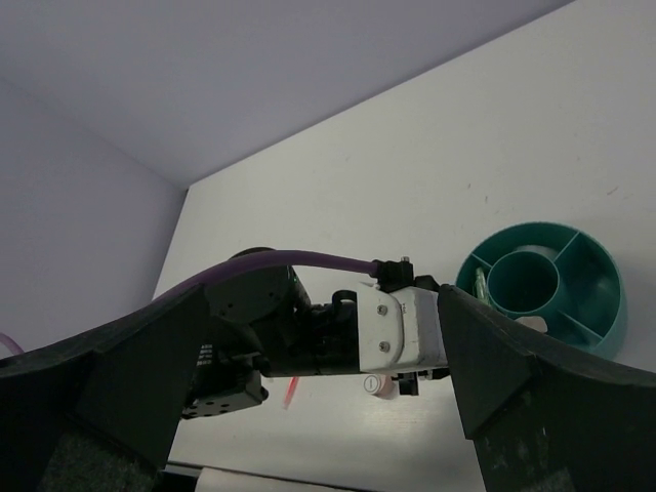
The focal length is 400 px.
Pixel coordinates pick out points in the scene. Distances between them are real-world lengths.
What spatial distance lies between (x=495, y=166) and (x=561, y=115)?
110mm

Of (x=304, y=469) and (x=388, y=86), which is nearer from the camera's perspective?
(x=304, y=469)

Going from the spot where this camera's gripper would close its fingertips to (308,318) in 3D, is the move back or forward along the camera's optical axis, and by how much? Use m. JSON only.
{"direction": "forward", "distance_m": 0.127}

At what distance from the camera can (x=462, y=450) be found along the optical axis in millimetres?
439

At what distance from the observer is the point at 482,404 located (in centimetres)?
10.4

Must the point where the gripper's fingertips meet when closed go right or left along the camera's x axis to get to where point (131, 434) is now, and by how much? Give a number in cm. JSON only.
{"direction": "left", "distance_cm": 4.4}

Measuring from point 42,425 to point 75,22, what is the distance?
0.916 metres

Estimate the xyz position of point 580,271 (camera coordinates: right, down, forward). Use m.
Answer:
(0.251, 0.029, 0.411)

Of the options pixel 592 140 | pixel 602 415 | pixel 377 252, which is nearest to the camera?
pixel 602 415

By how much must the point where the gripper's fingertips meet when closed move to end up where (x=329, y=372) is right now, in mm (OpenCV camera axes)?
(0, 79, 154)

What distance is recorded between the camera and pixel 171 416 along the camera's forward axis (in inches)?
4.63

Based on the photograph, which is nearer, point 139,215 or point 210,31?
point 210,31

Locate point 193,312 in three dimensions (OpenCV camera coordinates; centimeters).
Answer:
(-4.8, 2.3, 13.5)

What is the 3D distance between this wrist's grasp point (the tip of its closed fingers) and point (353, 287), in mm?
489

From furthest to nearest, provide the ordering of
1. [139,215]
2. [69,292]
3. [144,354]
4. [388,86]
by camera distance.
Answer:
1. [139,215]
2. [69,292]
3. [388,86]
4. [144,354]

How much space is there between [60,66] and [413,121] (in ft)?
2.423

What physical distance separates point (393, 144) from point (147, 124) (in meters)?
0.617

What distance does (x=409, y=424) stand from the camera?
487 mm

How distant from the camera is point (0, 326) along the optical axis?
30.97 inches

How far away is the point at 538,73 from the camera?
61.0cm

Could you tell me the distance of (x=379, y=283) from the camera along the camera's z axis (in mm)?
231

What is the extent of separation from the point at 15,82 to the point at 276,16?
635 millimetres

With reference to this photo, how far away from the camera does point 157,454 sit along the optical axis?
0.109m

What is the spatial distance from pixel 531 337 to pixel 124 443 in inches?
3.85

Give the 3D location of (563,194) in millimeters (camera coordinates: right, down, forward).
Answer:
(285, -61, 502)

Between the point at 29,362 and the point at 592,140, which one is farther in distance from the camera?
the point at 592,140

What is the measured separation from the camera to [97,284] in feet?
3.120
